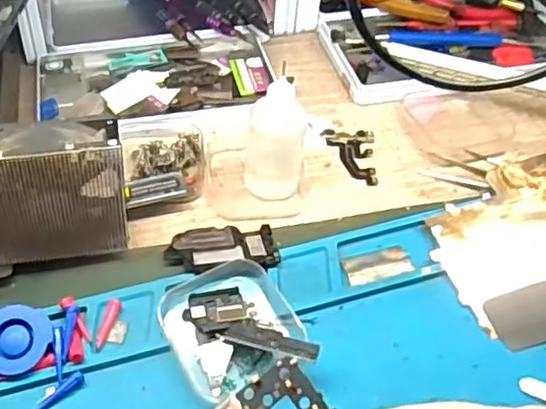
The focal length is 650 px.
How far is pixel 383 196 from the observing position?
430 mm

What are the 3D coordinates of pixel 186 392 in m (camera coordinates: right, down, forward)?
(-0.043, 0.091, 0.323)

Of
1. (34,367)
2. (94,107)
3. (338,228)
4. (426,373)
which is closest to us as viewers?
(34,367)

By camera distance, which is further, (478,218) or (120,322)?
(478,218)

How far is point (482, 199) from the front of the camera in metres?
0.411

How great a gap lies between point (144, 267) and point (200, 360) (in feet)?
0.233

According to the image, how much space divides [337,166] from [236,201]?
2.97 inches

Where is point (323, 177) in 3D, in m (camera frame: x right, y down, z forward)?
(0.032, -0.018, 0.434)

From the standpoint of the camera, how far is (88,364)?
32.5 cm

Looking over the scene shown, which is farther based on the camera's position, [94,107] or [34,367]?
[94,107]

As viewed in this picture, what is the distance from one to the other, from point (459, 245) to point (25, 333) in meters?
0.245

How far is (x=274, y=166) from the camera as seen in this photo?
395mm

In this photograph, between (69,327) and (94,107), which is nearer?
(69,327)

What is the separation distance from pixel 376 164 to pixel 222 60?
14.8 cm

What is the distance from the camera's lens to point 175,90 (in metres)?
0.475

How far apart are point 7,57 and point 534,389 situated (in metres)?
0.411

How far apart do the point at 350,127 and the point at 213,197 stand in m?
0.119

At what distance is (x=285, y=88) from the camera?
375 mm

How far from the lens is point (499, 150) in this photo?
1.533ft

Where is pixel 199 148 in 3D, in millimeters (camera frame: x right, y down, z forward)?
(-50, -38, 428)

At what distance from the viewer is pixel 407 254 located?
1.288ft

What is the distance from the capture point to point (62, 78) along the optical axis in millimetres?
478

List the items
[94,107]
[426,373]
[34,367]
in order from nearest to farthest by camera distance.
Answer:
[34,367] < [426,373] < [94,107]
